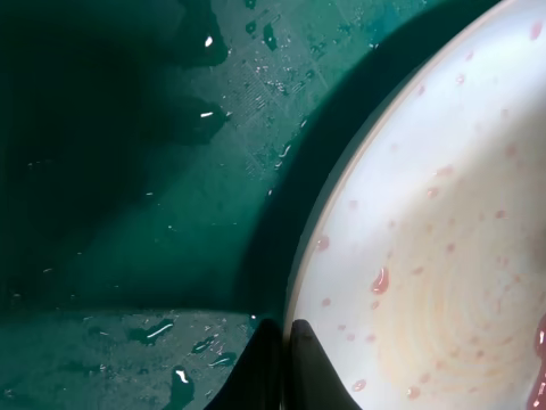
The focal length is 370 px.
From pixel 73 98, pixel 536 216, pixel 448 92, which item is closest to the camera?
pixel 73 98

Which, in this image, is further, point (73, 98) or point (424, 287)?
point (424, 287)

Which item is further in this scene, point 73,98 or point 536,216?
point 536,216

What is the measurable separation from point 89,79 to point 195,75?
0.021 metres

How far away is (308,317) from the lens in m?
0.106

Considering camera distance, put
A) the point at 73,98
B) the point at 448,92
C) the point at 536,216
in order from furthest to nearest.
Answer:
the point at 536,216, the point at 448,92, the point at 73,98

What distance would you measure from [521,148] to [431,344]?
0.071 m

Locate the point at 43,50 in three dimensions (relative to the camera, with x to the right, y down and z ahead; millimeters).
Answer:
(-45, -30, 73)

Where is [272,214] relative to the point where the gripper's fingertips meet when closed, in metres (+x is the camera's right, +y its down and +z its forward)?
(-0.002, -0.031, 0.002)

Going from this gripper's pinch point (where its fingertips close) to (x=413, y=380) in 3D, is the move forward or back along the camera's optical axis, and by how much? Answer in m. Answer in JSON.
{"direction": "forward", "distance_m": 0.034}

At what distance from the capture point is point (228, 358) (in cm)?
10.7

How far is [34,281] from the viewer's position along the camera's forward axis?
8.6 cm

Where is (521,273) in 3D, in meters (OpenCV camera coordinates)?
(0.089, 0.025, 0.128)

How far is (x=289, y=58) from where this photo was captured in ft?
0.282

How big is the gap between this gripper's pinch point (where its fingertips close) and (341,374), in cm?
3.7

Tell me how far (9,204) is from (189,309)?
0.048m

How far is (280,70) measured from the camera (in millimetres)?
86

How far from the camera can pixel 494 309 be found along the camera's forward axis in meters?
0.130

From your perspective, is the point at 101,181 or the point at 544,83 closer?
the point at 101,181

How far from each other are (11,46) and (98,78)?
1.6 centimetres

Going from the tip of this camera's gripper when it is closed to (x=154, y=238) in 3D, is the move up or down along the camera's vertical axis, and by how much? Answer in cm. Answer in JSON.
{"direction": "up", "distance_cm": 2.6}

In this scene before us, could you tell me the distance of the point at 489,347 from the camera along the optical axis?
0.448 ft

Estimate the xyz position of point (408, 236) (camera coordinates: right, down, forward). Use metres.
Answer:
(0.040, 0.009, 0.108)

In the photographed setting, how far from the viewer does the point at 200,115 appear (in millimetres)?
85

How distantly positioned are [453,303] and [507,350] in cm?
4.3

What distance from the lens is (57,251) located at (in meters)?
0.085
